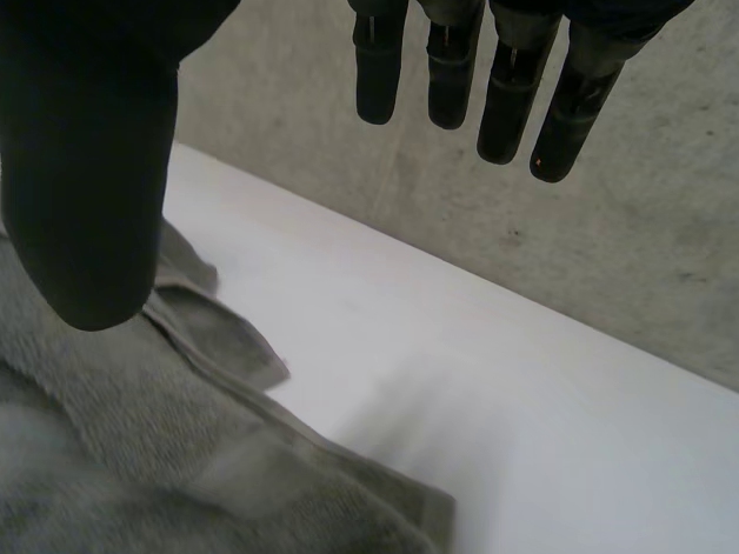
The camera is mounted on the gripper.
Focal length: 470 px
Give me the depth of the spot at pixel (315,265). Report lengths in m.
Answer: 0.538 m.
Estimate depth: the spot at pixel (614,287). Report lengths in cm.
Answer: 59.4 cm.
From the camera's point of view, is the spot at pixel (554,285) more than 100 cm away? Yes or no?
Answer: No
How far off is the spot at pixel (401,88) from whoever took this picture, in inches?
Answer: I'd estimate 25.7 in.
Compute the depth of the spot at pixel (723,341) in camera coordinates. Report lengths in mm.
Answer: I'd say 555 mm.
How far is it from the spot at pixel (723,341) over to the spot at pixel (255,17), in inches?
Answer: About 31.4 in, straight-line.
